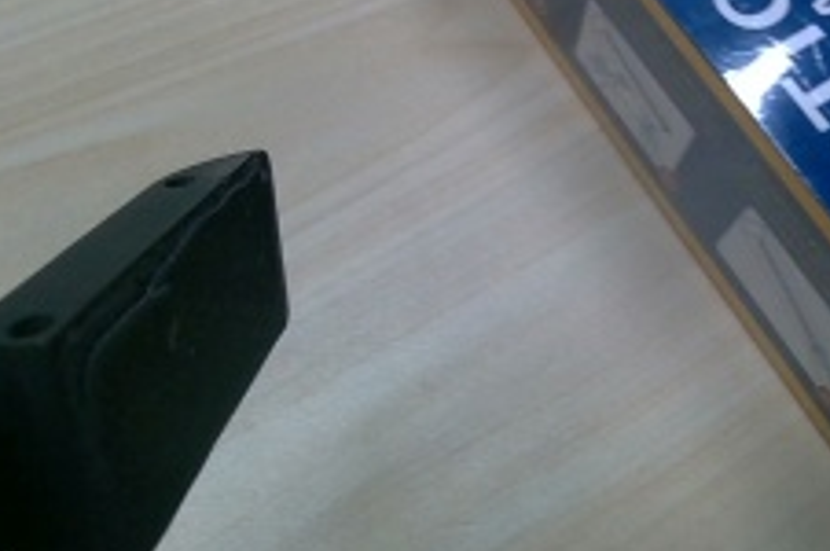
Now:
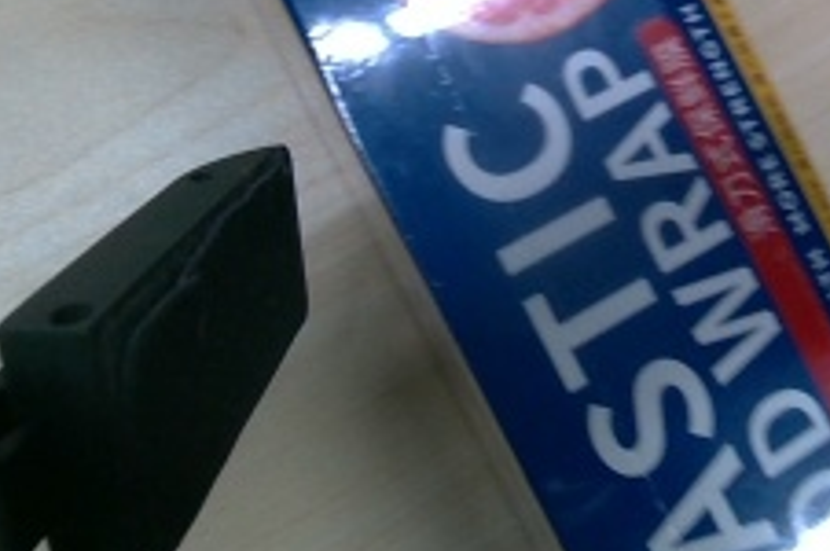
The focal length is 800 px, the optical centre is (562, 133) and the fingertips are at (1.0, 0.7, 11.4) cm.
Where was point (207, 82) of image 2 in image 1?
[507, 79]
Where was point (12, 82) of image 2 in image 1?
[388, 84]
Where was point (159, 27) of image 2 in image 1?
[476, 47]
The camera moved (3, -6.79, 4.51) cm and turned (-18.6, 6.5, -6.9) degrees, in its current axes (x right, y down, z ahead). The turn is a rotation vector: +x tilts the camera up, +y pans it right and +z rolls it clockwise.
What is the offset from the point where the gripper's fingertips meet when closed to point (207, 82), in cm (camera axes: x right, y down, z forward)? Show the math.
In image 1: (507, 79)
Lens distortion: small
Without the rotation = (507, 79) rotated by (18.6, -6.5, 6.9) degrees = (430, -213)
Shift in y = -213 - 82 = -295 px
Pixels from centre = -213 - 133 = -346 px
Depth = (focal length * move down - pixels from centre * move ahead) / shift = (800 * (-6.79) - (-346) * 4.51) / (-295) = (-5432 - (-1560.46)) / (-295) = -3871.54 / (-295) = 13.1 cm
Right of the camera = (x - centre x) * depth / focal length = (207 - 562) * 13.1 / 800 = -5.8 cm
Down from the camera = (y - centre y) * depth / focal length = (82 - 133) * 13.1 / 800 = -0.8 cm
From the fingertips = (right, down, depth) - fingertips = (-5.8, -0.8, 13.1) - (1.0, 0.7, 11.4) = (-6.8, -1.5, 1.7) cm
If I closed now, would that point be between the fingertips? no
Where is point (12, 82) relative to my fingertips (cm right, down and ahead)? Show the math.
In image 1: (388, 84)
Lens distortion: small
Without the rotation = (388, 84) rotated by (18.6, -6.5, 6.9) degrees = (296, -228)
Shift in y = -228 - 82 = -310 px
Pixels from centre = -228 - 133 = -361 px
Depth = (focal length * move down - pixels from centre * move ahead) / shift = (800 * (-6.79) - (-361) * 4.51) / (-310) = (-5432 - (-1628.11)) / (-310) = -3803.89 / (-310) = 12.3 cm
Right of the camera = (x - centre x) * depth / focal length = (12 - 562) * 12.3 / 800 = -8.5 cm
Down from the camera = (y - centre y) * depth / focal length = (82 - 133) * 12.3 / 800 = -0.8 cm
From the fingertips = (right, down, depth) - fingertips = (-8.5, -0.8, 12.3) - (1.0, 0.7, 11.4) = (-9.5, -1.5, 0.9) cm
If I closed now, would that point be between the fingertips? no
